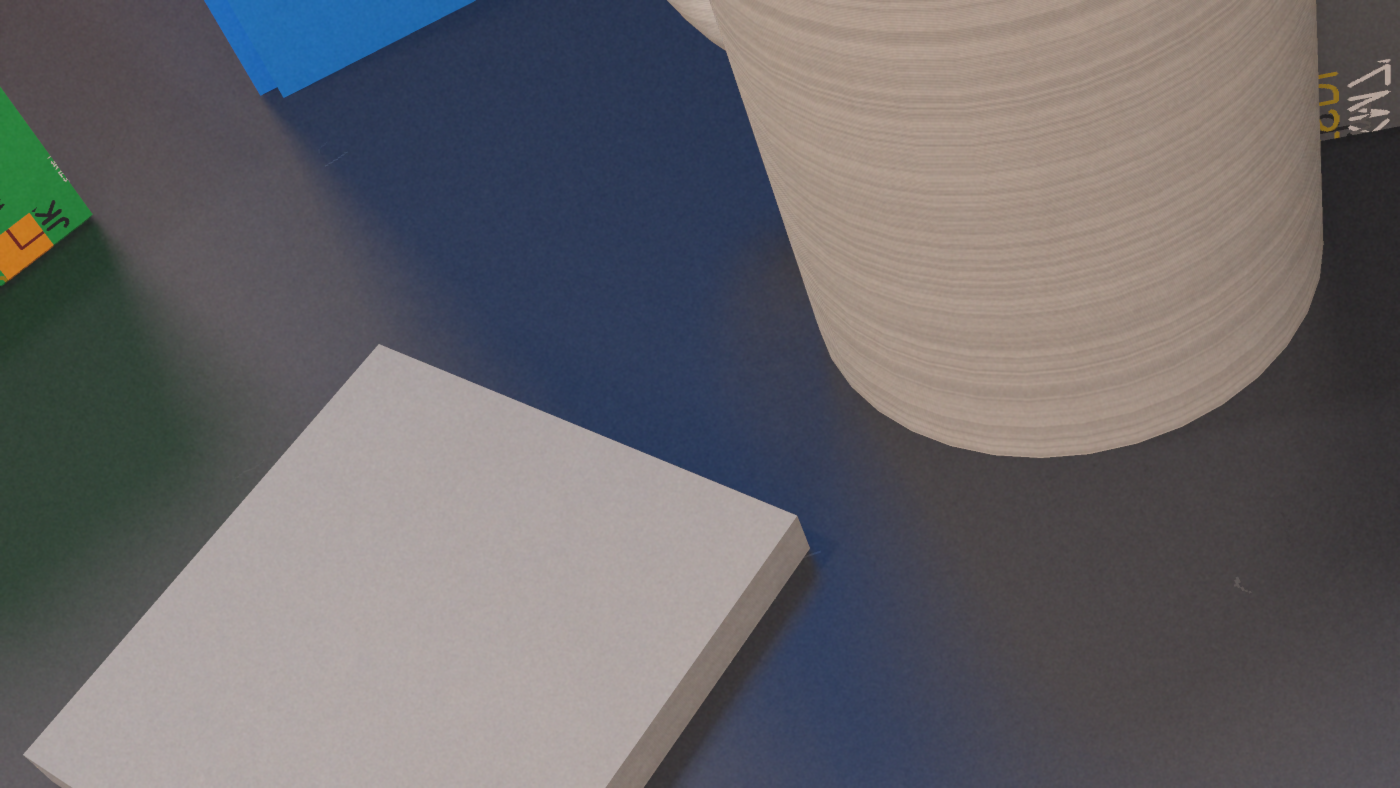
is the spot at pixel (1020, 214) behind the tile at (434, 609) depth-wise No
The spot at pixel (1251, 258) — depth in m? 0.225
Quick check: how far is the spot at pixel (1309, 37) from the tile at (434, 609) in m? 0.126
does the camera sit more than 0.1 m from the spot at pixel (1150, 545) Yes
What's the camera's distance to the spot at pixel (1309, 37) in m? 0.216
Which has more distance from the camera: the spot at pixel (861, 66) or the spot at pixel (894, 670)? spot at pixel (894, 670)
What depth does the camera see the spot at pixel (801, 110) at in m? 0.210
